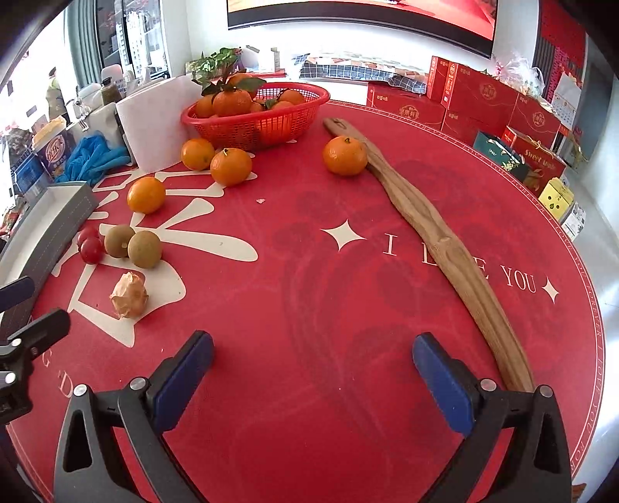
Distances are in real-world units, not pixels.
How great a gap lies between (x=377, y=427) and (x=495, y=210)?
221mm

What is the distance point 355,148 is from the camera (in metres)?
0.178

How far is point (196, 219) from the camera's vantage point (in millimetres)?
167

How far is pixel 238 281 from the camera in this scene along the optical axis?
13.5cm

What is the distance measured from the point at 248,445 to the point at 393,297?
0.357 ft

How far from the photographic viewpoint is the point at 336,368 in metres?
0.107

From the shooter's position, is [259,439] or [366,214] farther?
[366,214]

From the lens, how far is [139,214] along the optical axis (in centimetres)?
17.6

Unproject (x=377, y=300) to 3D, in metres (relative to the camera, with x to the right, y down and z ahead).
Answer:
(0.036, 0.020, 0.128)

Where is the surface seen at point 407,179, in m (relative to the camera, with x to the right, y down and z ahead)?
(0.089, -0.079, 0.200)

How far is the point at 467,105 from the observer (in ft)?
2.766

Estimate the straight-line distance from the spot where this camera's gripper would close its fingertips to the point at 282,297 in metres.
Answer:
0.025

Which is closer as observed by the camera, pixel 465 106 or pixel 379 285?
pixel 379 285

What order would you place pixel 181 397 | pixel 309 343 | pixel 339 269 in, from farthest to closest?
pixel 339 269, pixel 309 343, pixel 181 397

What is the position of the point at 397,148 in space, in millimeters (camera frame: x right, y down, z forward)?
(99, -134, 240)

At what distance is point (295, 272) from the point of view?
0.139 m

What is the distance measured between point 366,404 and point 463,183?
230 millimetres

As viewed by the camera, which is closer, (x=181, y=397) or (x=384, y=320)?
(x=181, y=397)

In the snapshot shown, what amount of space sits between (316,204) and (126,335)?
162 mm

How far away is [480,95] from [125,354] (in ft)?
4.973

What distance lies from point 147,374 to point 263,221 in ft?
0.411

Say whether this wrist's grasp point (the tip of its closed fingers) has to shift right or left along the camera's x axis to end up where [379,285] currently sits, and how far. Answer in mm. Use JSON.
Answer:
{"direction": "right", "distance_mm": 38}

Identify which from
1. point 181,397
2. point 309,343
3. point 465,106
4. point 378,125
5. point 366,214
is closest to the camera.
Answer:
point 181,397

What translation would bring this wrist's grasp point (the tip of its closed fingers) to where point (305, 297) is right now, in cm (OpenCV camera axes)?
(-0.5, -1.8, 0.1)

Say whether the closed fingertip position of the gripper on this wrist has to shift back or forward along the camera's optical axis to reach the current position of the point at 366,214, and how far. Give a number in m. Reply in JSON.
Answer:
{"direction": "forward", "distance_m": 0.040}

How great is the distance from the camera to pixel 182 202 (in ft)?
0.593

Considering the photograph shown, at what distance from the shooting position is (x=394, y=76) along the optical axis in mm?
1027
